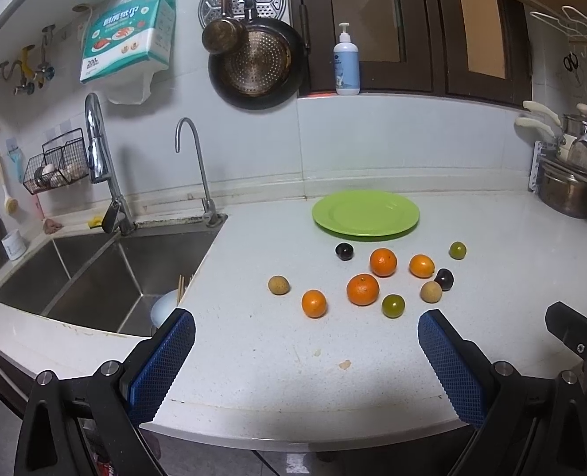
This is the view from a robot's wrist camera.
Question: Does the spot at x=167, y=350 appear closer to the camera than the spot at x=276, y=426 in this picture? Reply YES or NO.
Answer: YES

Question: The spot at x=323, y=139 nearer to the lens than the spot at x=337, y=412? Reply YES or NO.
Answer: NO

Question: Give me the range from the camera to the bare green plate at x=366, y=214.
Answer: 54.5 centimetres

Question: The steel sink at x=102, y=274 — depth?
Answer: 56.6 centimetres

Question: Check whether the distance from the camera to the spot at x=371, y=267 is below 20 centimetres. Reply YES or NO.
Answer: NO

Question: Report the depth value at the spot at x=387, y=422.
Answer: 19.0 centimetres

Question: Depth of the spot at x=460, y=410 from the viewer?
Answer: 6.3 centimetres

